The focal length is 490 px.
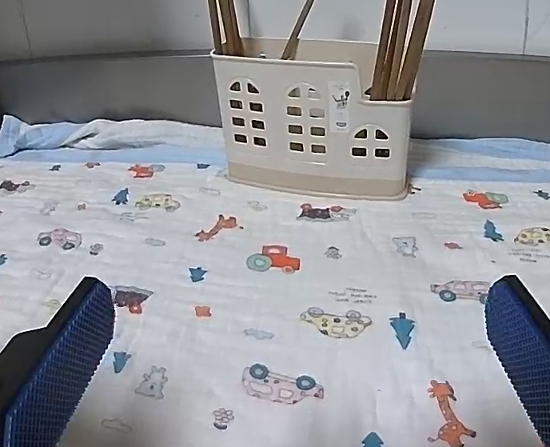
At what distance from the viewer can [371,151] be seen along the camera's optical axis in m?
0.461

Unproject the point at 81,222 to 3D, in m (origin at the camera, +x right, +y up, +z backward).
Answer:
(-0.201, -0.004, -0.485)

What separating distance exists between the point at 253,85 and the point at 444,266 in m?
0.242

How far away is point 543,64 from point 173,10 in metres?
0.452

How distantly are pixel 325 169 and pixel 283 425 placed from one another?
10.48 inches

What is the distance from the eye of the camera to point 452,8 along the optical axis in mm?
495

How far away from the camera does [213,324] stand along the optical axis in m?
0.368

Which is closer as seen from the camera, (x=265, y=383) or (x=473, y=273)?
(x=265, y=383)

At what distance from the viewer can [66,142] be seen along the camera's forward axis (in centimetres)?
62.0

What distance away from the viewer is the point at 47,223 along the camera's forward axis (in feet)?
1.587

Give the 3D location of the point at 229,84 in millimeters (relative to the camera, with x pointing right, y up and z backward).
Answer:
(-45, 134, -465)

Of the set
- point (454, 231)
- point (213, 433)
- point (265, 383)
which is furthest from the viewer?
point (454, 231)

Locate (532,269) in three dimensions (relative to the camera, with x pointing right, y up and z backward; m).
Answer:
(0.218, -0.046, -0.380)

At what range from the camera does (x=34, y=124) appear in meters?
0.653

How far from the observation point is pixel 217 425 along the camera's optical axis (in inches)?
11.67

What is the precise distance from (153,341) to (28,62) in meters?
0.471

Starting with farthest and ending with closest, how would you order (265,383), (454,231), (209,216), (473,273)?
(209,216) > (454,231) > (473,273) > (265,383)

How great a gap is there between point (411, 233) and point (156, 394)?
0.261m

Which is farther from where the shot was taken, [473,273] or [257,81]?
[257,81]

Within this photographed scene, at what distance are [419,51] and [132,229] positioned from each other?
313mm

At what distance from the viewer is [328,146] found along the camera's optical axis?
0.468 m

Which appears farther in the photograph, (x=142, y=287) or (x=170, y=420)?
(x=142, y=287)

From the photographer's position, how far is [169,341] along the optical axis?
356 mm
